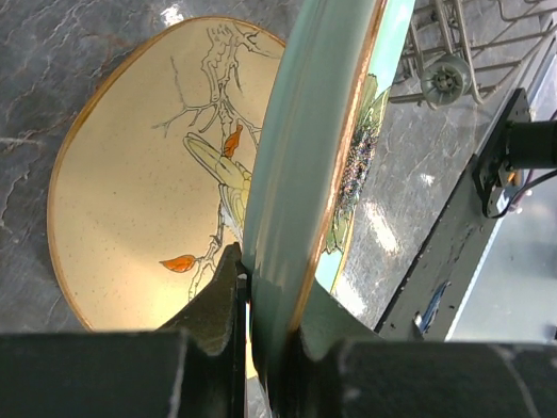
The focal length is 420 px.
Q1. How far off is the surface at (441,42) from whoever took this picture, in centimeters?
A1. 43.5

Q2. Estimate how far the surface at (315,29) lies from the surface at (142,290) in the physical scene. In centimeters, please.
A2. 17.1

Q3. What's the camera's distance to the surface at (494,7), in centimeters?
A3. 53.1

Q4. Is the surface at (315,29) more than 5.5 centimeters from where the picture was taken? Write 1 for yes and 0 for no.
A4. 1

